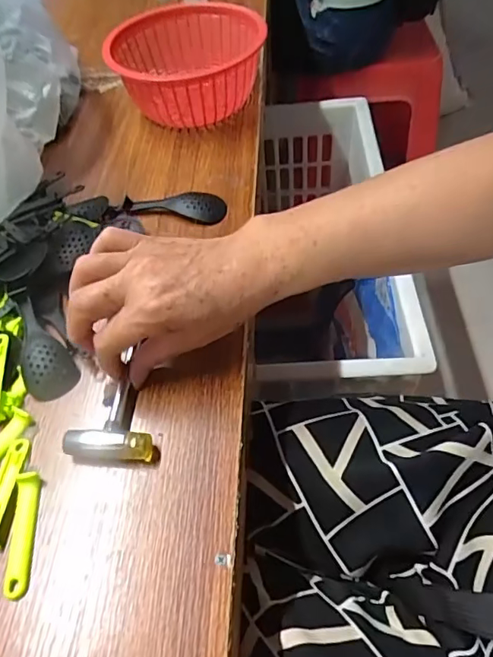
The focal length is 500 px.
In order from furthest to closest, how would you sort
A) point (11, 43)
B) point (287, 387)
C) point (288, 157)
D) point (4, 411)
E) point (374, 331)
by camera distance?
1. point (288, 157)
2. point (374, 331)
3. point (287, 387)
4. point (11, 43)
5. point (4, 411)

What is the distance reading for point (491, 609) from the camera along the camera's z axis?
0.298 m

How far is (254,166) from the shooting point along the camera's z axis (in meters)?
0.540

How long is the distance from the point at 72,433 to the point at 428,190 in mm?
297

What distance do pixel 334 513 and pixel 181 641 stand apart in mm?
165

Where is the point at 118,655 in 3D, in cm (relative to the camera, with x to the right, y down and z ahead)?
(-7.3, 18.7, 28.6)

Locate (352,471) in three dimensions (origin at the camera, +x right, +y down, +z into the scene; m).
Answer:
(0.085, 0.115, 0.404)

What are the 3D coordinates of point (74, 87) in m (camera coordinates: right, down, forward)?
(-0.220, -0.308, 0.648)

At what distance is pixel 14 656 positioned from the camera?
289mm

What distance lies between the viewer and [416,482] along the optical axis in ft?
1.326

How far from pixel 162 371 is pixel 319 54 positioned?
0.879 meters

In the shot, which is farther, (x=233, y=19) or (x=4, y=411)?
(x=233, y=19)

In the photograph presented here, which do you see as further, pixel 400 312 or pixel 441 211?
pixel 400 312

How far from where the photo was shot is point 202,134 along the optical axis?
59.2cm

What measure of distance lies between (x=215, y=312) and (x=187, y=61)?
0.463 m

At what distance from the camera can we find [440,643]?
344 millimetres

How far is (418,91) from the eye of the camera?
1115mm

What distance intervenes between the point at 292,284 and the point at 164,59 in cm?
45.2

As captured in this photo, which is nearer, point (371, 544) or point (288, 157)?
point (371, 544)

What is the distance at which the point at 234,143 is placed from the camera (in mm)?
579

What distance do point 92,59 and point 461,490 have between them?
817 millimetres

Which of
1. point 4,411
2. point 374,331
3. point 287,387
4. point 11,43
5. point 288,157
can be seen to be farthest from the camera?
point 288,157

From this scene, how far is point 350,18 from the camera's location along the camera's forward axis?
3.204ft
